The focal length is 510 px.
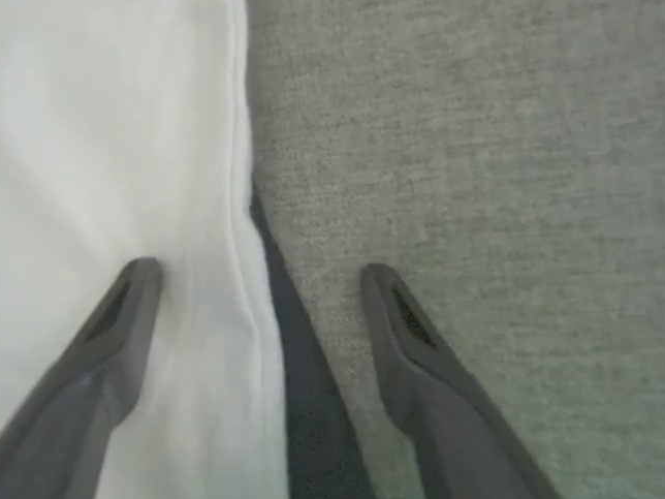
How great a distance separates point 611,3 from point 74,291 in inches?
4.89

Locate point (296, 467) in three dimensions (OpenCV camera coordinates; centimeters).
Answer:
(-0.7, 4.1, 9.7)

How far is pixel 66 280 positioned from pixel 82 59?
0.056 metres

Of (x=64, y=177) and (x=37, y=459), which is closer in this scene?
(x=37, y=459)

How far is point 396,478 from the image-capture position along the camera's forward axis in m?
0.096

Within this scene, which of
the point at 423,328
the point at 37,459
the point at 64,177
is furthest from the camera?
the point at 64,177

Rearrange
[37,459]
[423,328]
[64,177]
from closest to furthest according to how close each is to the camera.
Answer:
[37,459] → [423,328] → [64,177]

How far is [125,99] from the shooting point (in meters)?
0.115

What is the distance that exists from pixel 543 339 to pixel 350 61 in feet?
0.215

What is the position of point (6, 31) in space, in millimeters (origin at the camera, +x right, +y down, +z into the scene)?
(-87, -59, 122)

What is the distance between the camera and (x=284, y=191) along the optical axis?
0.107m

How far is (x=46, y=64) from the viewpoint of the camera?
0.386 feet

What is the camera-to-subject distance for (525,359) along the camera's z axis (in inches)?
3.78

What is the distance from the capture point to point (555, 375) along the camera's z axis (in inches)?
3.74

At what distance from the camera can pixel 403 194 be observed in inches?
4.07

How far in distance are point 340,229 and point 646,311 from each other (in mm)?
53

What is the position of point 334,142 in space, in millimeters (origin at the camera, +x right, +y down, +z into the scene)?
(0, -22, 107)

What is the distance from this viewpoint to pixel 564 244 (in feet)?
0.321

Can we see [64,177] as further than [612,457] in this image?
Yes

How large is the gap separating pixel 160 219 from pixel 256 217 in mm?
22

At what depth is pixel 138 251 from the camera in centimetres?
10.9
